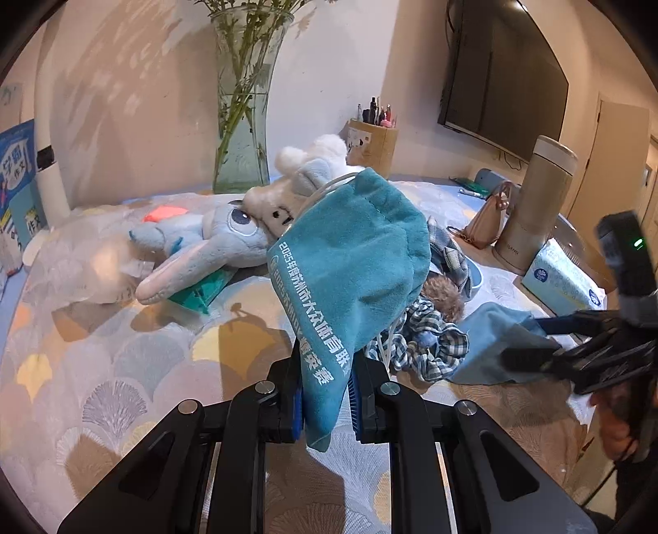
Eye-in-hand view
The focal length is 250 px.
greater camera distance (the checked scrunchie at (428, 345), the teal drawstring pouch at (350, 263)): The checked scrunchie.
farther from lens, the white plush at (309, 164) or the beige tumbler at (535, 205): The beige tumbler.
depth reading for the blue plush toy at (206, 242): 154 millimetres.
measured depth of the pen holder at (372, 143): 397 millimetres.
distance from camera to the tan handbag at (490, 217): 297 millimetres.
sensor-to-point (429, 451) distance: 48 millimetres.
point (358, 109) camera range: 419 millimetres.
